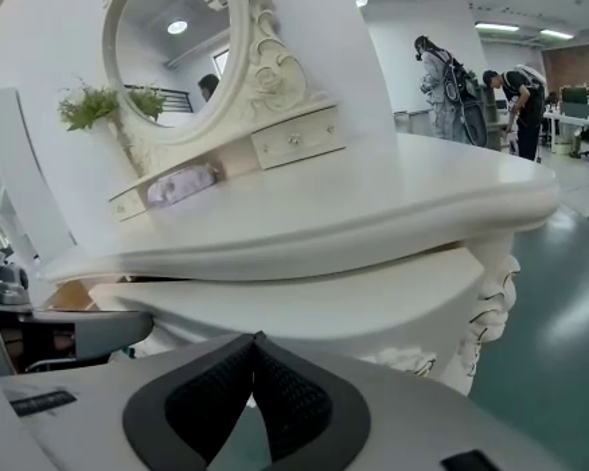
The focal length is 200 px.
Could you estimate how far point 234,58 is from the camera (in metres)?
0.363

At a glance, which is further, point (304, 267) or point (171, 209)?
point (171, 209)

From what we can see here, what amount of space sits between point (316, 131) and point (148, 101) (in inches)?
24.27

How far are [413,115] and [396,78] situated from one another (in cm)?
61.5

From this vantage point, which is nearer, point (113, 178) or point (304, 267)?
point (304, 267)

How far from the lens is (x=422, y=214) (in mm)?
101

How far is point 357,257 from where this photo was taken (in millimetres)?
111

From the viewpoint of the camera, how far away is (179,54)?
9.398 ft

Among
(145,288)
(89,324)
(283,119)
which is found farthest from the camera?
(283,119)

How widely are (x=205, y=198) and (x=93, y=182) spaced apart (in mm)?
755

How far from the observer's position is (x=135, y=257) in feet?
0.529

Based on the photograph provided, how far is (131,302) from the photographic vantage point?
0.502ft

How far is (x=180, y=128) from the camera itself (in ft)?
1.496

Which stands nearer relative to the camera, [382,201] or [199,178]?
[382,201]

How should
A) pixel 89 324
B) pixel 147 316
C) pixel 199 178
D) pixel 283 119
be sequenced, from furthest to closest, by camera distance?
pixel 199 178
pixel 283 119
pixel 147 316
pixel 89 324

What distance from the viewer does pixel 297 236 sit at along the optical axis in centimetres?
11.2

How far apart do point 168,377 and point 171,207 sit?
37.6cm

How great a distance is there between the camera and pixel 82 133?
483mm

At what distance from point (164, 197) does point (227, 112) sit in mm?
262

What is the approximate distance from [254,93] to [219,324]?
487mm

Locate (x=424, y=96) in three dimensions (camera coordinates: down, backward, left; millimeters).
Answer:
(-1975, -2440, -1968)

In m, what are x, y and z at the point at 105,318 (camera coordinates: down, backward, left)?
(0.061, -0.099, 0.130)

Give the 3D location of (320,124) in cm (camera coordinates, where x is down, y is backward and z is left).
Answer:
(-19.4, -33.4, -5.1)
